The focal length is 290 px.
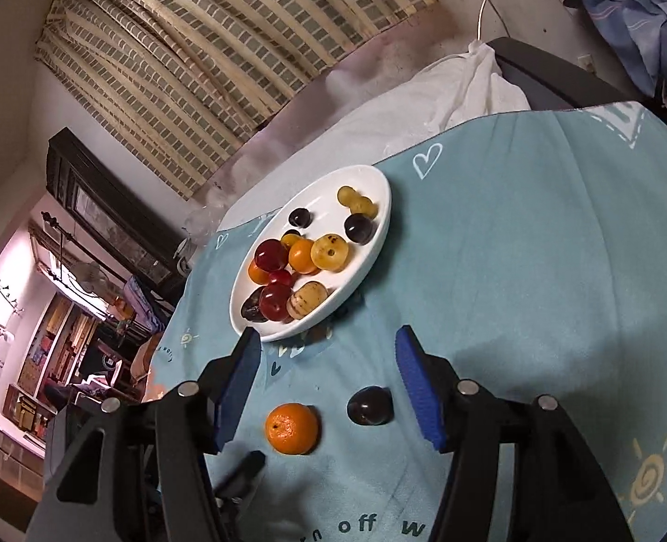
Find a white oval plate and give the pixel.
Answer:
(375, 235)

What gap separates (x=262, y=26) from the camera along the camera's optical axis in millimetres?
724

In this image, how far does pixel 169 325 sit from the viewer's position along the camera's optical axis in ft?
2.054

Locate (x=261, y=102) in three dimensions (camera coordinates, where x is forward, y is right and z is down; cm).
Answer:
(86.7, -25.2, -59.1)

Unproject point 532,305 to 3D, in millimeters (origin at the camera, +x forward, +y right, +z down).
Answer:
(136, 114, 21)

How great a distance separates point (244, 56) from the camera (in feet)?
2.452

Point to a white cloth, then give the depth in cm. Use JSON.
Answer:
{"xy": [464, 90], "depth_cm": 31.1}

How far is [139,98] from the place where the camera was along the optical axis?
93.3 cm

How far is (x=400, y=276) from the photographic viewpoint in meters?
0.243

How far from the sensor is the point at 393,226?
0.286m

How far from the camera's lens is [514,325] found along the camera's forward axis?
140mm

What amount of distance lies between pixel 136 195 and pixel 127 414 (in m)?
1.918

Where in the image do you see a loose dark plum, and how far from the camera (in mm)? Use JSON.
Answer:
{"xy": [369, 406], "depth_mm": 176}

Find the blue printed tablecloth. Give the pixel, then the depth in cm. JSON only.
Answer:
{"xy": [520, 281], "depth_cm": 14.9}

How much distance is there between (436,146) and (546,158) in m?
0.142

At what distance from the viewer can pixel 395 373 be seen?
0.193 metres

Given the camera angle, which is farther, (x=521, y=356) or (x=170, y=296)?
(x=170, y=296)

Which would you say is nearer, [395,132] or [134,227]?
[395,132]

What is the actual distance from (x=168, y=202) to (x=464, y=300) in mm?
1757

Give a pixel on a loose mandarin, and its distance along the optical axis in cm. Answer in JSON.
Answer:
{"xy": [292, 428], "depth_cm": 19.5}

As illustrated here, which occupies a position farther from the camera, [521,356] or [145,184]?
[145,184]

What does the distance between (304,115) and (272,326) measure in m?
1.001
